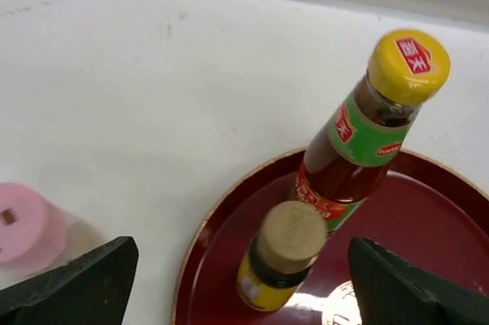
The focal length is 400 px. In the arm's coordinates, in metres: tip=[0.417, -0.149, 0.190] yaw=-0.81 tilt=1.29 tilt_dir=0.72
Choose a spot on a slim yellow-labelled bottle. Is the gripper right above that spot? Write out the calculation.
Slim yellow-labelled bottle: at (282, 254)
Where the gripper would land: (220, 309)
Offset right in the picture ≈ 0.020 m
Offset up in the picture ≈ 0.002 m
Picture right, in the arm's axes = (cos(yaw), sin(yaw)) = (cos(-0.81), sin(-0.81)) = (0.689, -0.724)
Picture up, in the arm's axes = (-sin(yaw), cos(yaw)) = (0.724, 0.689)
Move = offset right × picture right + offset up × picture up = 0.020 × (0.689, -0.724) + 0.002 × (0.724, 0.689) = (0.015, -0.013) m
Target = tip + move = (0.417, -0.149) + (0.015, -0.013) = (0.432, -0.162) m
Length of the move = √(0.015² + (-0.013)²) = 0.01985 m
Lined up (within 0.02 m)? 0.01985 < 0.02, so yes
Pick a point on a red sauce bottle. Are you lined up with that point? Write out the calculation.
Red sauce bottle: at (349, 155)
Where the gripper would land: (220, 309)
Offset right in the picture ≈ 0.061 m
Offset up in the picture ≈ 0.063 m
Picture right, in the arm's axes = (cos(yaw), sin(yaw)) = (cos(-0.81), sin(-0.81)) = (0.689, -0.724)
Picture up, in the arm's axes = (-sin(yaw), cos(yaw)) = (0.724, 0.689)
Move = offset right × picture right + offset up × picture up = 0.061 × (0.689, -0.724) + 0.063 × (0.724, 0.689) = (0.088, -0.001) m
Target = tip + move = (0.417, -0.149) + (0.088, -0.001) = (0.505, -0.150) m
Length of the move = √(0.088² + (-0.001)²) = 0.088 m
Lined up (within 0.02 m)? 0.088 ≥ 0.02, so no
